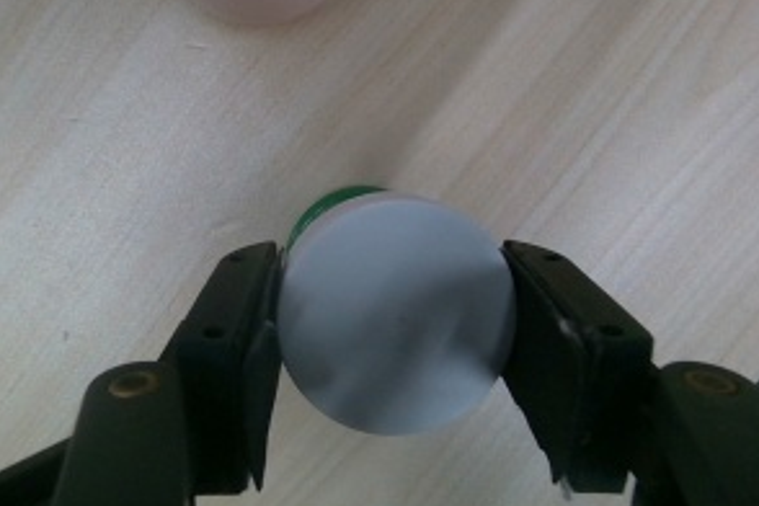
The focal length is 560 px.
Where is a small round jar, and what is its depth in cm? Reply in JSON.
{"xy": [396, 316], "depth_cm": 8.9}
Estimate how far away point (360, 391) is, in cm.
9.0
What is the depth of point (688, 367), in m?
0.07
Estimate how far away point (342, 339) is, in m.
0.09
